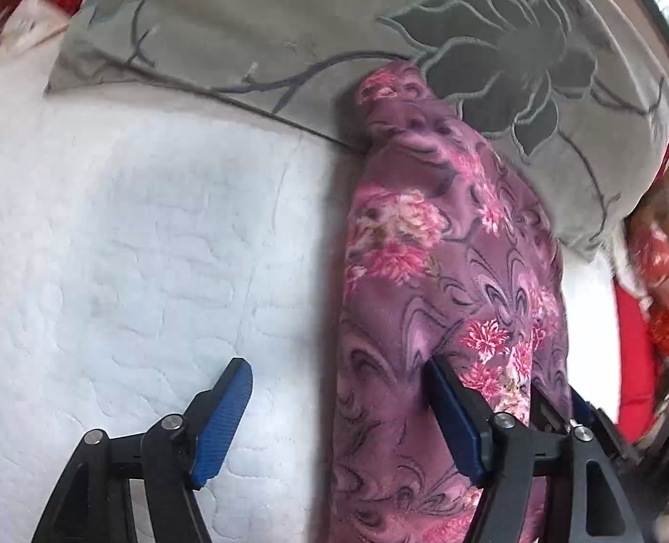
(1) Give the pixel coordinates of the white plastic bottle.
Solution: I can't spot any white plastic bottle.
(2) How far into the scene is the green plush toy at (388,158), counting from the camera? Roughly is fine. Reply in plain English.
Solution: I can't find the green plush toy in this picture.
